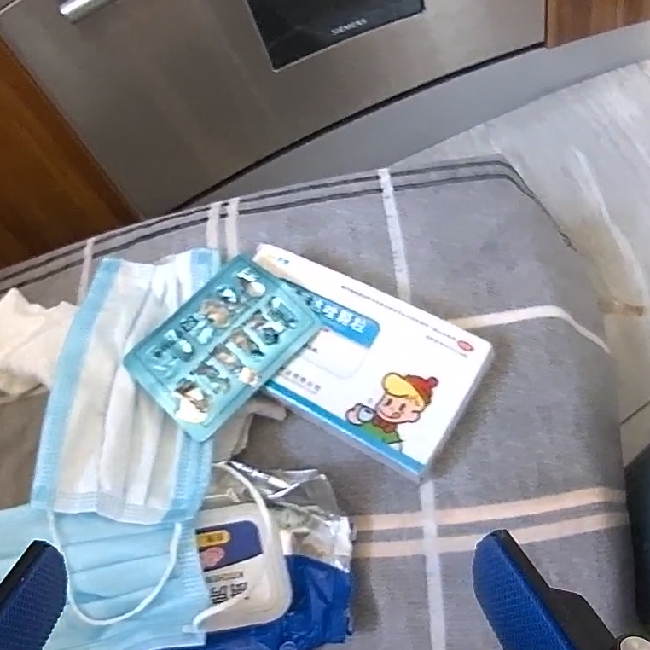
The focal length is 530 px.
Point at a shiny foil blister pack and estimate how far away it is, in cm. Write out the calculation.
Location: (219, 347)
Opposite edges: (158, 405), (285, 285)
Span in the image = sqrt((285 - 158)**2 + (405 - 285)**2) = 175 px
Real span ~ 9.8 cm
Distance from the camera = focal length * real span / span in the image = 530 * 9.8 / 175 = 29.7 cm
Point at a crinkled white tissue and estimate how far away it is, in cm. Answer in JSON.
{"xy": [16, 339], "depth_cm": 33.4}
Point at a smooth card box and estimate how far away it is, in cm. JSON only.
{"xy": [392, 380], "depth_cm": 27.2}
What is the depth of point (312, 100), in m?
0.519
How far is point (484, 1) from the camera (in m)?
0.454
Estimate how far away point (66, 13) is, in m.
0.298
